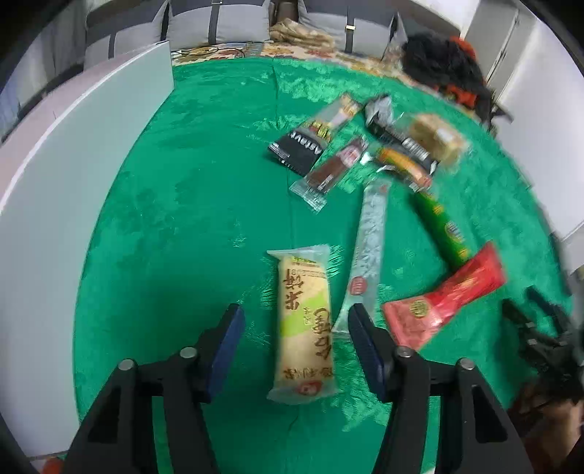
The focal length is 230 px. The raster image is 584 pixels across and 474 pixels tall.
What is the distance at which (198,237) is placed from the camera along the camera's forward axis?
160mm

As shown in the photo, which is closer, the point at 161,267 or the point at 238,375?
the point at 238,375

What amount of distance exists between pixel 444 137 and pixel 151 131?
1.225 feet

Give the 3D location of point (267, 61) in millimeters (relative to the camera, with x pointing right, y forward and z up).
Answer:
(-62, 376, 429)

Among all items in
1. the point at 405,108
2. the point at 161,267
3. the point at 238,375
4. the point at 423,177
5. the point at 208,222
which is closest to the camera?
the point at 238,375

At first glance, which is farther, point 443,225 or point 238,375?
point 443,225

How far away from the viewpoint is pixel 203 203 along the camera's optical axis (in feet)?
0.574

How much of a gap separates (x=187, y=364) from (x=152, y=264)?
0.364 feet

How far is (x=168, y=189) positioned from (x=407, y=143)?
0.270m

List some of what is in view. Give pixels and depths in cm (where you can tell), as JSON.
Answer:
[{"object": "red packet", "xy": [445, 295], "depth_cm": 13.4}, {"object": "white panel", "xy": [55, 190]}, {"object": "green stick snack", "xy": [440, 224], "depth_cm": 17.9}, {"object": "orange snack", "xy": [402, 162], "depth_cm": 21.3}, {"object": "black packet", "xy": [305, 144], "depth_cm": 20.7}, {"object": "long clear packet", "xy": [369, 252]}]

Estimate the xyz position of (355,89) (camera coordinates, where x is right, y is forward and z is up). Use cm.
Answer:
(12.0, 34.8, 31.6)

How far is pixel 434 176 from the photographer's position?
24.3cm

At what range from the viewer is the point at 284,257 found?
0.148 meters

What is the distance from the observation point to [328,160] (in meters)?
0.199

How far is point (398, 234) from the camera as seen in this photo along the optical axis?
0.187 meters

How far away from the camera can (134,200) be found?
167 mm

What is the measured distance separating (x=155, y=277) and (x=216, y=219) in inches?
2.60

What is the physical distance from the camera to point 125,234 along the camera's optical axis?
15.1 centimetres
